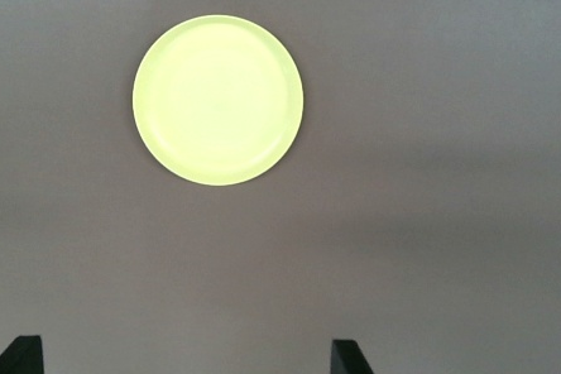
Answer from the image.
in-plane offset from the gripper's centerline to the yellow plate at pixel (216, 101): right: 6 millimetres, up: 95 millimetres
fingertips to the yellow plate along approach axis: 389 millimetres
